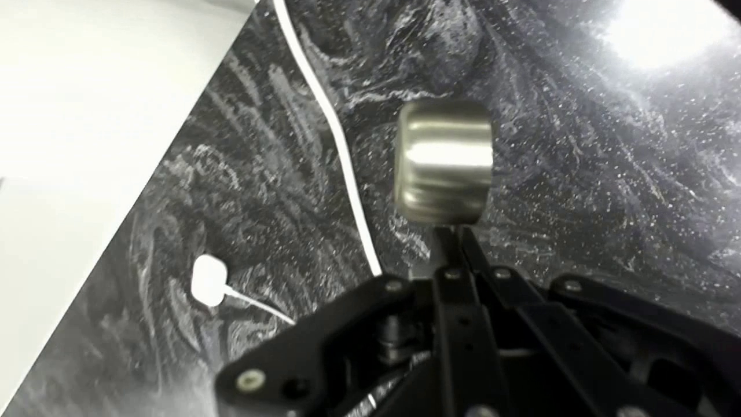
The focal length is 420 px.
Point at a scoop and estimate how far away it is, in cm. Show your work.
Position in the image: (445, 163)
Edge pixels: (443, 99), (443, 224)
Size in pixels = 224 - 99 = 125 px
Real size ~ 4.1 cm
Depth = focal length * real size / size in pixels = 420 * 4.1 / 125 = 13.8 cm
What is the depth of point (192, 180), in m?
0.517
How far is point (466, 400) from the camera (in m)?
0.072
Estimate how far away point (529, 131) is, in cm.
34.4
